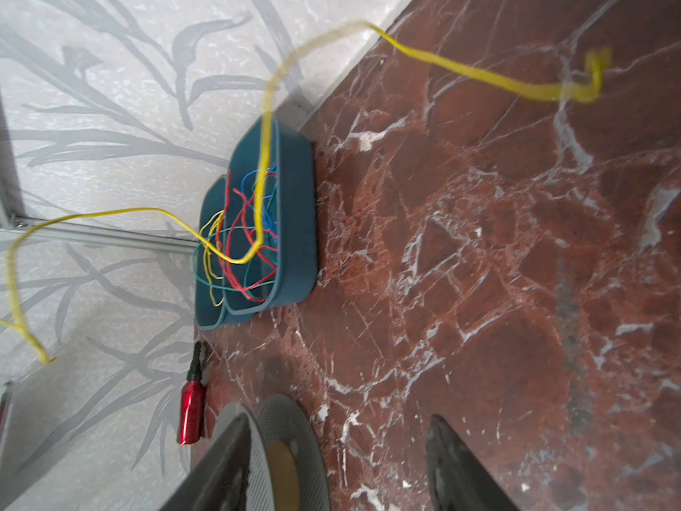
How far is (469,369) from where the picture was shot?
0.736 feet

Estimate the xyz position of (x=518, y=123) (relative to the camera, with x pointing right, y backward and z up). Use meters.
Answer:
(0.126, -0.216, 0.088)

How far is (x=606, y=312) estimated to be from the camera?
0.171 meters

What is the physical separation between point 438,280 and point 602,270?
0.104 m

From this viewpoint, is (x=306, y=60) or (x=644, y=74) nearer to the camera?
(x=644, y=74)

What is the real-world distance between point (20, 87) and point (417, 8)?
1.655ft

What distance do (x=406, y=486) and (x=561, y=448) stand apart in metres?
0.130

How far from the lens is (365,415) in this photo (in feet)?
0.975

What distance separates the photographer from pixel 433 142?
0.883 feet

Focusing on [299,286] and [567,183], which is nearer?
[567,183]

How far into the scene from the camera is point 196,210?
726 millimetres

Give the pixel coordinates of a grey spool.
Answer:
[306,448]

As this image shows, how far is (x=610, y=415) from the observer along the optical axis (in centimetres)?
16.5

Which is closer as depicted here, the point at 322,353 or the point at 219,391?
the point at 322,353

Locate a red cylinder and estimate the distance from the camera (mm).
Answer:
(191, 412), 634 mm

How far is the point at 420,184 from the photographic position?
275 millimetres

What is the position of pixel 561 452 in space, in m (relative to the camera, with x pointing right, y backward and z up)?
(0.130, -0.179, -0.109)

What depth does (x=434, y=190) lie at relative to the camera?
0.264 m

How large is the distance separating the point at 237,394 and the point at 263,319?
157mm
